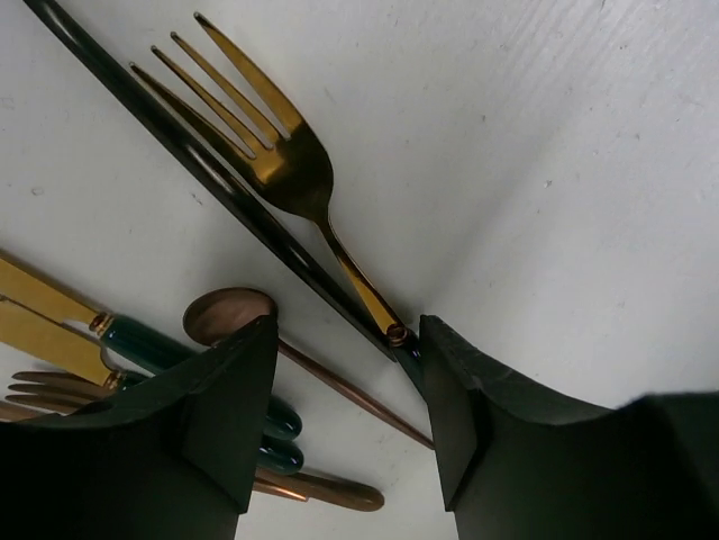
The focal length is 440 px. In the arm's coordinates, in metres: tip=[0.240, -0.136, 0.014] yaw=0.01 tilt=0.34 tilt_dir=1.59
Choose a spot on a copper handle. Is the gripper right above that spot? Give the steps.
Copper handle: pixel (360, 396)
Spot straight below the gripper: (345, 323)
Gap right in the picture ~ 0.005 m
Gap up in the picture ~ -0.038 m
Picture right, in the arm's axes = (cos(yaw), sin(yaw)) = (cos(0.01), sin(0.01)) = (1.000, 0.010)
Picture up, in the arm's axes = (-sin(yaw), cos(yaw)) = (-0.010, 1.000)
Move = gap right * picture right + gap up * picture up = 0.005 * (1.000, 0.010) + (-0.038) * (-0.010, 1.000) = (0.005, -0.038) m
Target = tip + move = (0.240, -0.136) + (0.005, -0.038) = (0.245, -0.174) m
Length of the move = sqrt(0.005**2 + (-0.038)**2) = 0.038 m
Lined up (within 0.02 m)? 0.038 >= 0.02, so no
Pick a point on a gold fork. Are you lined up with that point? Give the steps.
Gold fork: pixel (281, 169)
Spot straight below the gripper: (345, 323)
Gap right in the picture ~ -0.015 m
Gap up in the picture ~ 0.054 m
Picture right, in the arm's axes = (cos(yaw), sin(yaw)) = (cos(0.01), sin(0.01)) = (1.000, 0.010)
Picture up, in the arm's axes = (-sin(yaw), cos(yaw)) = (-0.010, 1.000)
Move = gap right * picture right + gap up * picture up = -0.015 * (1.000, 0.010) + 0.054 * (-0.010, 1.000) = (-0.016, 0.054) m
Target = tip + move = (0.240, -0.136) + (-0.016, 0.054) = (0.224, -0.082) m
Length of the move = sqrt((-0.016)**2 + 0.054**2) = 0.056 m
Lined up (within 0.02 m)? 0.056 >= 0.02, so no
